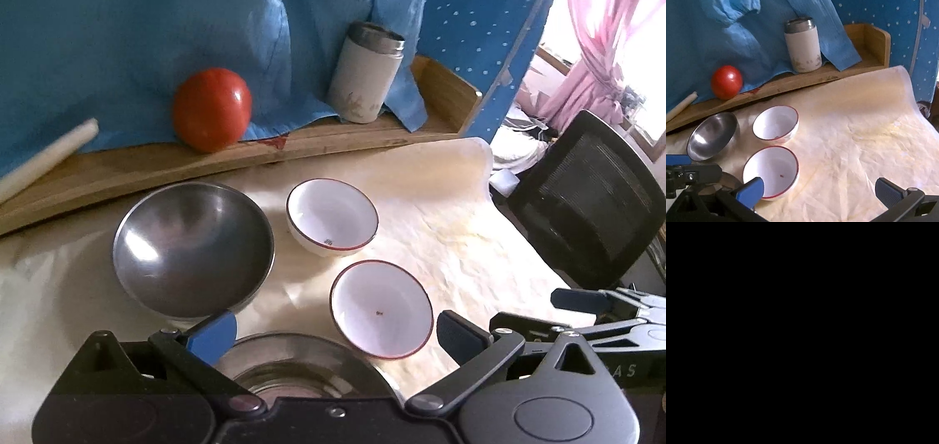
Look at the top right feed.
Prompt: how far is the white bowls at [771, 176] from the spot at pixel [717, 199] in real life
(1) 19.6 cm
(2) 161.6 cm
(3) 80.0 cm
(4) 39.6 cm
Response: 1

Prompt: How far does the spot at pixel [896, 142] sit from the spot at pixel [756, 12]?
(1) 18.2 cm
(2) 32.7 cm
Response: 2

Prompt: i need the depth for the white bowls at [771, 176]
(1) 16.3 cm
(2) 26.0 cm
(3) 41.4 cm
(4) 66.0 cm
Response: 2

Prompt: Range to the spot at pixel [888, 101]?
(1) 17.0 cm
(2) 31.4 cm
(3) 107.2 cm
(4) 58.0 cm
Response: 2

Prompt: The spot at pixel [756, 12] and the spot at pixel [717, 63]: which one is nearer to the camera?
(1) the spot at pixel [717, 63]
(2) the spot at pixel [756, 12]
Response: 2

Prompt: Between the spot at pixel [717, 63] and the spot at pixel [770, 193], what's the distance?
(1) 29.4 cm
(2) 56.1 cm
Response: 1

Prompt: From this vantage point, how far off is the spot at pixel [770, 193]?
(1) 48.1 cm
(2) 11.9 cm
(3) 23.9 cm
(4) 97.0 cm
Response: 3

Prompt: How far into the scene is the spot at pixel [896, 142], counting from the camera?
(1) 39.7 cm
(2) 11.1 cm
(3) 16.9 cm
(4) 25.9 cm
Response: 4

